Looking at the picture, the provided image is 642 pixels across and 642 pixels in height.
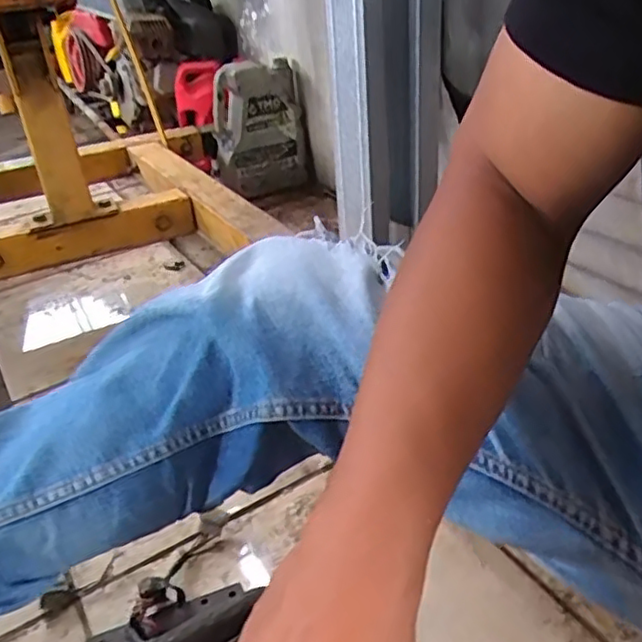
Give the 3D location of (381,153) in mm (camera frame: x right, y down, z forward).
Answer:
(78, -217, 837)

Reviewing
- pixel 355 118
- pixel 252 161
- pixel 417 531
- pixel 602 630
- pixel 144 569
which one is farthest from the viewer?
pixel 252 161

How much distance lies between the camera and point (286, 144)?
1.539 m

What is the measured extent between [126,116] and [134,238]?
33.93 inches

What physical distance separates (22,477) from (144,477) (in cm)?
7.9

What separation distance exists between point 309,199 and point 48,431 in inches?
47.98

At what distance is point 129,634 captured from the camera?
0.606m

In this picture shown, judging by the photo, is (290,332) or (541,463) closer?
(541,463)

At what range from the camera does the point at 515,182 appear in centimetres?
32.0

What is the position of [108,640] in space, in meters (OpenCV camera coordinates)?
(-0.207, 0.311, 0.629)

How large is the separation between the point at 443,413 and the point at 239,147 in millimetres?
1304

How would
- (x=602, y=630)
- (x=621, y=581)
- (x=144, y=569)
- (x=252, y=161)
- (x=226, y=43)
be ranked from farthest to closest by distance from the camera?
(x=226, y=43), (x=252, y=161), (x=144, y=569), (x=602, y=630), (x=621, y=581)

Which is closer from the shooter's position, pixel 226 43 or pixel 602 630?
pixel 602 630

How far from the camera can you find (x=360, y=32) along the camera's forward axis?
0.729 m

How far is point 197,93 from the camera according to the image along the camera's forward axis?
62.02 inches

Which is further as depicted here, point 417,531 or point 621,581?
point 621,581

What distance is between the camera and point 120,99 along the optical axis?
5.933ft

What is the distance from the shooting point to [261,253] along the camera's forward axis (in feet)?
1.567

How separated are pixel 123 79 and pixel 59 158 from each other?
0.763 m

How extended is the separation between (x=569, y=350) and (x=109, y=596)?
553 millimetres

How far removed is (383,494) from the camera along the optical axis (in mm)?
275

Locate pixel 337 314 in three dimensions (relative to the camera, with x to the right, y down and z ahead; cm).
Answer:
(1.1, -0.4, 43.1)

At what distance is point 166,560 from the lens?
2.367 ft
